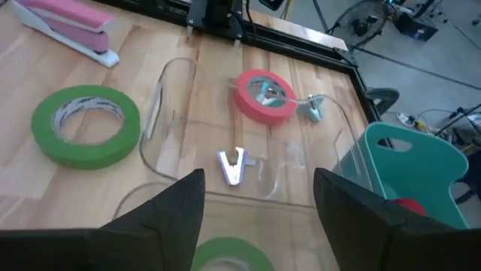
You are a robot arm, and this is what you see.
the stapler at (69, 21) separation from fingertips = 41.0 centimeters
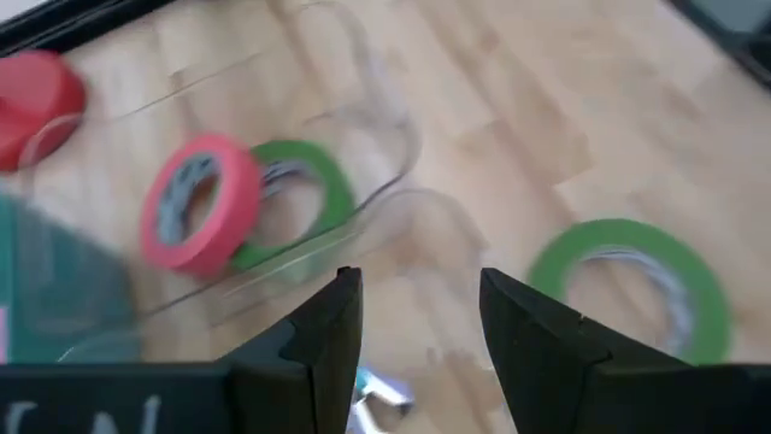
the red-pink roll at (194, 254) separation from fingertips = 22.7 centimeters
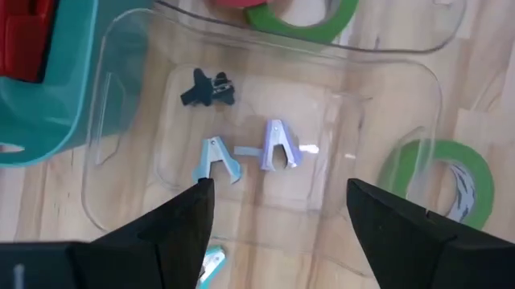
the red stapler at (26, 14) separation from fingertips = 31.2 centimeters
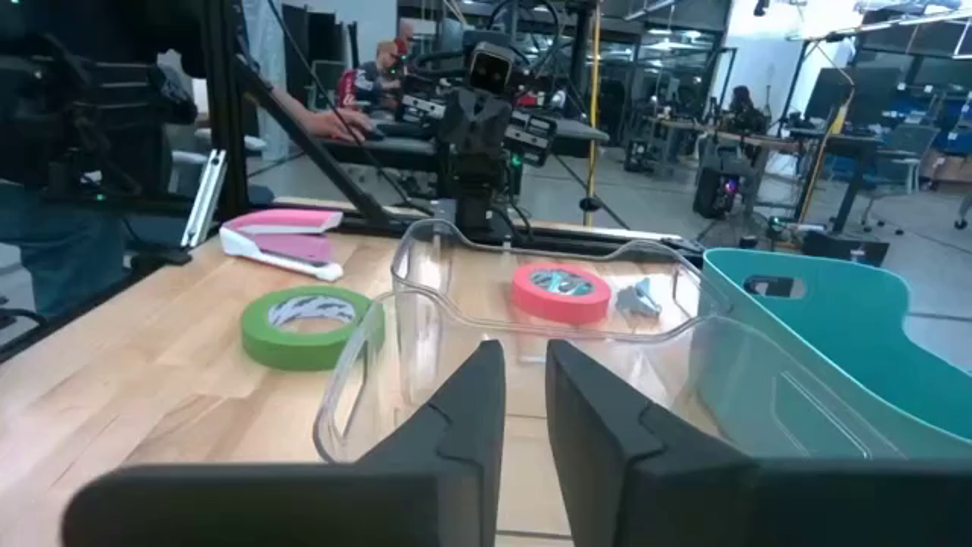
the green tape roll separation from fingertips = 34.2 centimeters
